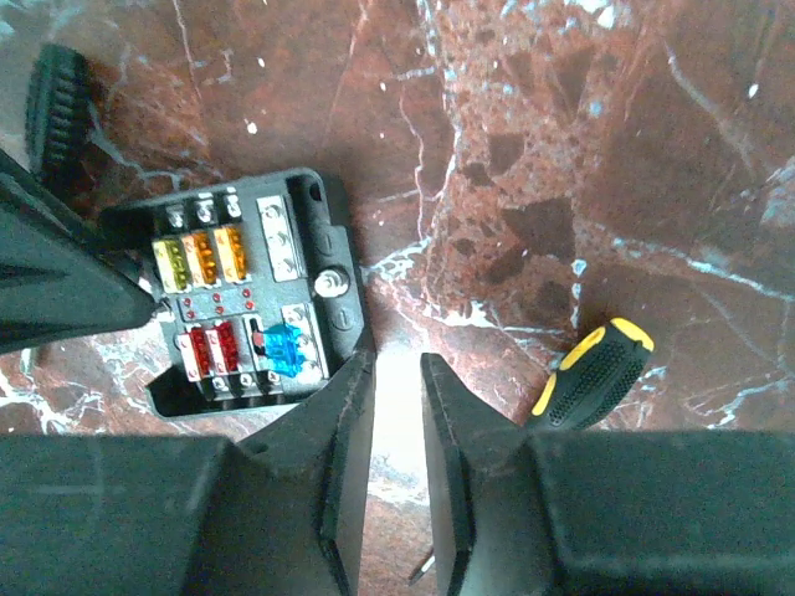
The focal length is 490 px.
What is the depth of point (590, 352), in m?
0.178
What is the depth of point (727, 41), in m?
0.167
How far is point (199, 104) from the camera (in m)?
0.194
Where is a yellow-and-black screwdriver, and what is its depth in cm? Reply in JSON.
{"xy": [600, 371], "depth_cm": 17.4}
